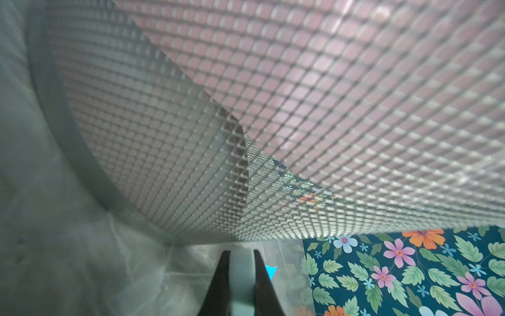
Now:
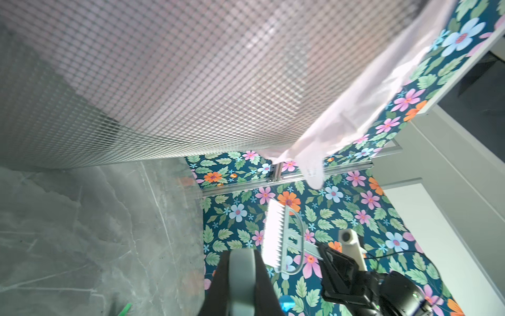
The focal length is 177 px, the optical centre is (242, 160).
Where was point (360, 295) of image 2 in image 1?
out of view
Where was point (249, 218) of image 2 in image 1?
[362, 249]
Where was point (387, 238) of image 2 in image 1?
out of view
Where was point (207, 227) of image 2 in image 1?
[308, 256]
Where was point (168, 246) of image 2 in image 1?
[288, 280]
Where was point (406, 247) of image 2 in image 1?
out of view
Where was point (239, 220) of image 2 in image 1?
[348, 250]
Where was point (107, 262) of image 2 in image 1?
hidden
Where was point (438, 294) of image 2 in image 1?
out of view
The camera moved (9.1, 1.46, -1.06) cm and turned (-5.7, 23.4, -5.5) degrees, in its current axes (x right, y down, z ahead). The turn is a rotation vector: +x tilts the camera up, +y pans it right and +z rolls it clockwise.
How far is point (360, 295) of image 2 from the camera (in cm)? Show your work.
Match in image 1: out of view, so can't triangulate
Depth by eye ≈ 28.9 cm
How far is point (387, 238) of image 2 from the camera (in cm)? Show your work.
Match in image 1: out of view, so can't triangulate
Depth by eye ≈ 78.5 cm
